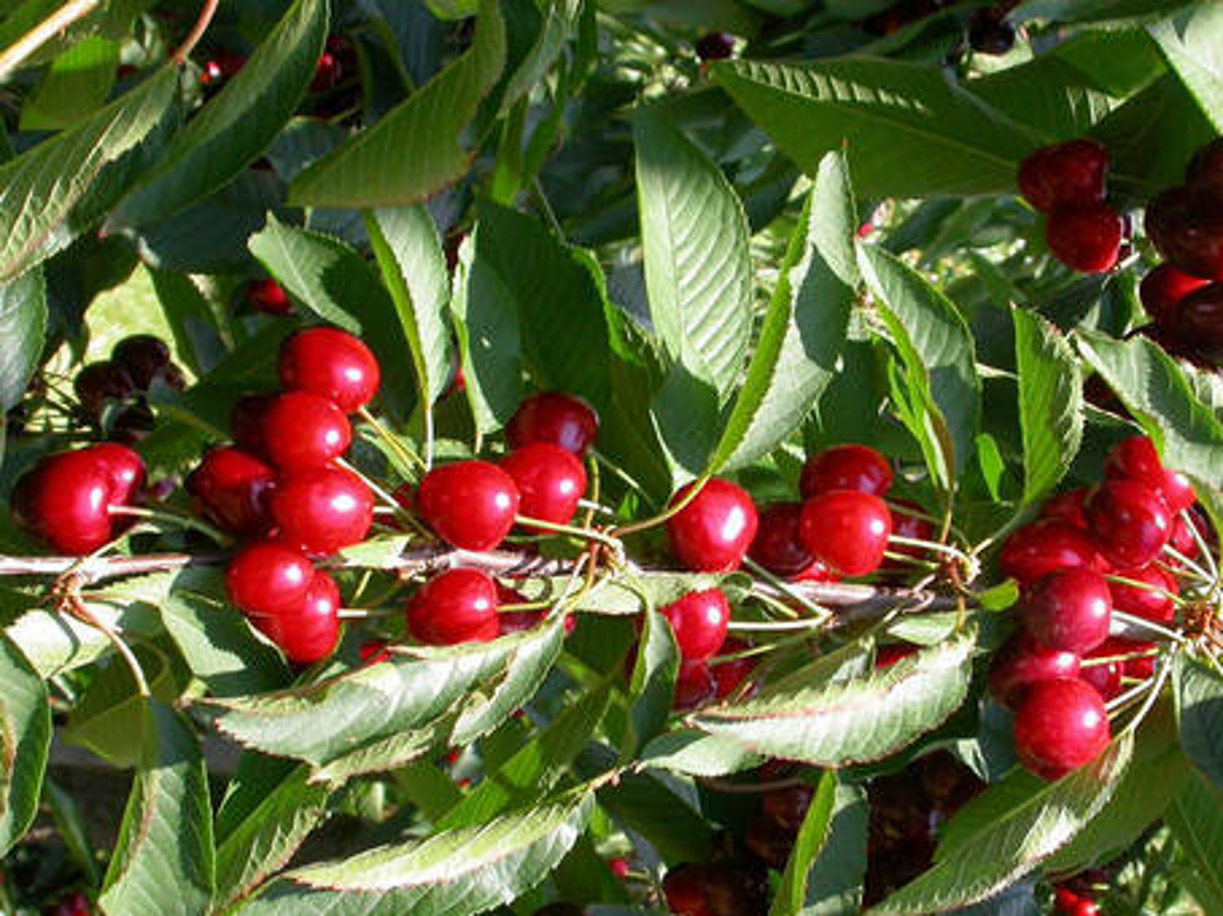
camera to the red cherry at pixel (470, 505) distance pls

approximately 49.4 cm

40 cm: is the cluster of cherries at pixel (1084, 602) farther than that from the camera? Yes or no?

yes

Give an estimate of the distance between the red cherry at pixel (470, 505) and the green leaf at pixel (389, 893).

approximately 9.7 cm

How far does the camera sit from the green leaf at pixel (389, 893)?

approximately 53.0 cm

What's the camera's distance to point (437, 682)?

approximately 49.3 cm

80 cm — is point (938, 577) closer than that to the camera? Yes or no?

yes

